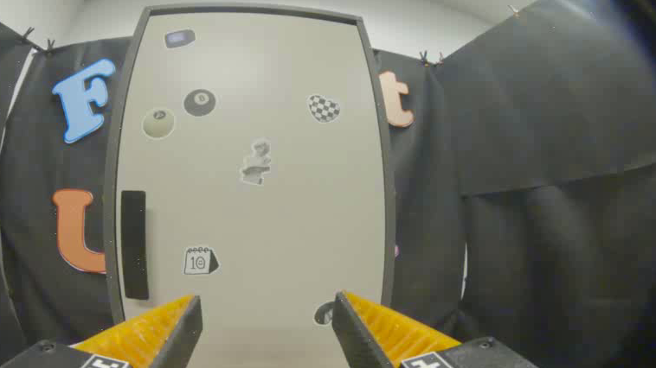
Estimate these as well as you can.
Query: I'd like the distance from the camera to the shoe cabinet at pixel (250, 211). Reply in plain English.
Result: About 34.2 centimeters from the camera.
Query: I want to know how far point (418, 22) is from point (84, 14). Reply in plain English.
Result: I'd say 281.4 centimeters.
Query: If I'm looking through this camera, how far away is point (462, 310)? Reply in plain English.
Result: Depth: 99.2 centimeters.
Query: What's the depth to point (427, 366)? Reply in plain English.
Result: It's about 6.9 centimeters away.
